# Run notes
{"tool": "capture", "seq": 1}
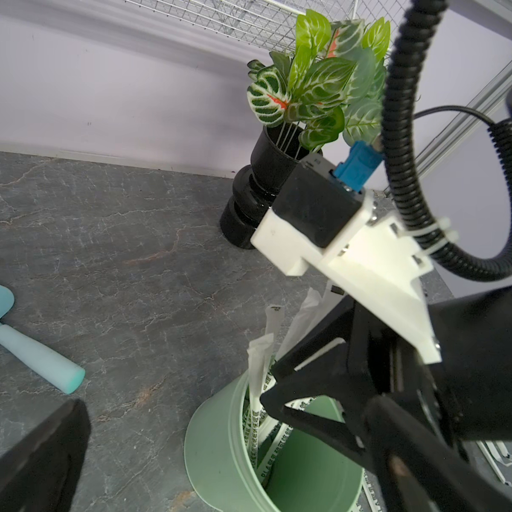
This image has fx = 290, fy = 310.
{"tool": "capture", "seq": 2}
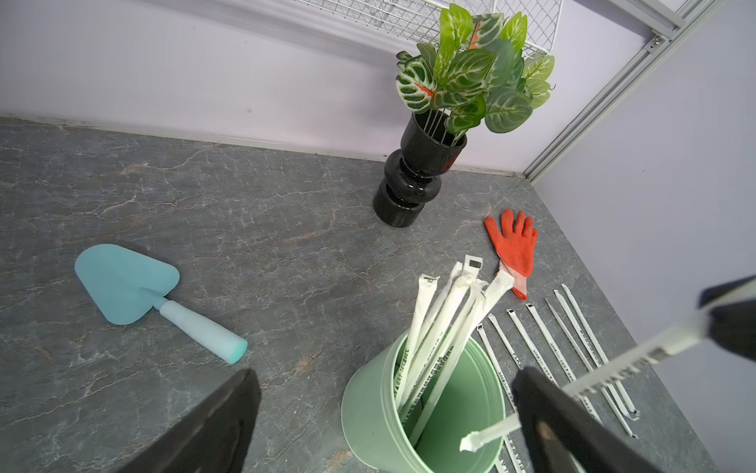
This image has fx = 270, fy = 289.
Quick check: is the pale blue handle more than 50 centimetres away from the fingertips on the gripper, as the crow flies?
no
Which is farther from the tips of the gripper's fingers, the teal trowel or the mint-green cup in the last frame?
the teal trowel
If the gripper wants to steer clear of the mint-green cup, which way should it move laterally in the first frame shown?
left
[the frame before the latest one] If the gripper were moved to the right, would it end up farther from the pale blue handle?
yes
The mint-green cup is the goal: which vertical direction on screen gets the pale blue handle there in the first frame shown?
down
